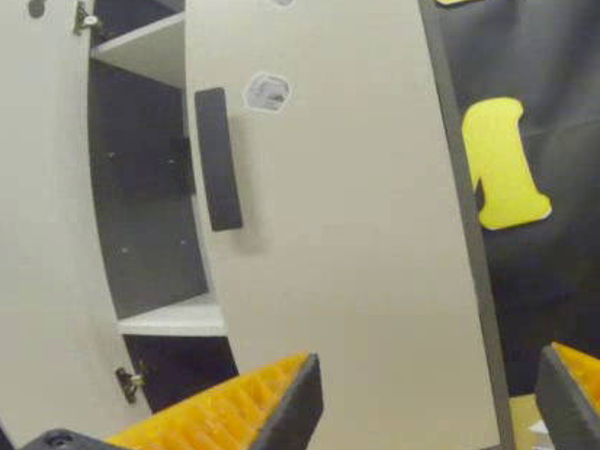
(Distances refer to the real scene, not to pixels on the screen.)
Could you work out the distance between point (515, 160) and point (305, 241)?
60.9 cm.

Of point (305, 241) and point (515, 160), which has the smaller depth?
Point (305, 241).

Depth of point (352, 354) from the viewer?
48.5 cm.

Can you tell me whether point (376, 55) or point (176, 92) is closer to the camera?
Point (376, 55).

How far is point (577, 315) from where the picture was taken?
86.7 cm.

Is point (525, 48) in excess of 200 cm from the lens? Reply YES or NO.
NO.

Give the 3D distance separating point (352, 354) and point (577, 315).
66.4 cm.

